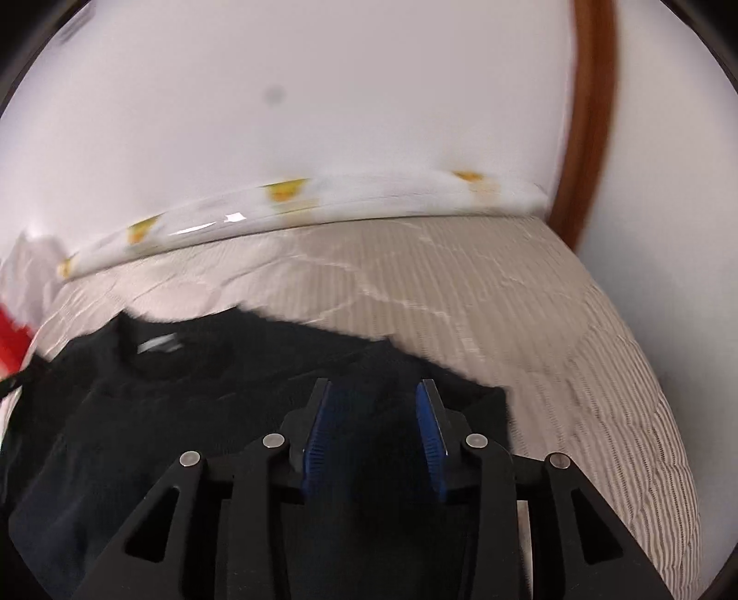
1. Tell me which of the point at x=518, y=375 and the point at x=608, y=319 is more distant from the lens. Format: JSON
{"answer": "point at x=608, y=319"}
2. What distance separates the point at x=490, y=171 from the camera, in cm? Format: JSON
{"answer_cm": 34.0}
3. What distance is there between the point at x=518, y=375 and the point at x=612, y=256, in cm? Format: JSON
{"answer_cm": 31.7}
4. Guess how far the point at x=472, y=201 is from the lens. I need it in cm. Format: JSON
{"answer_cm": 32.5}
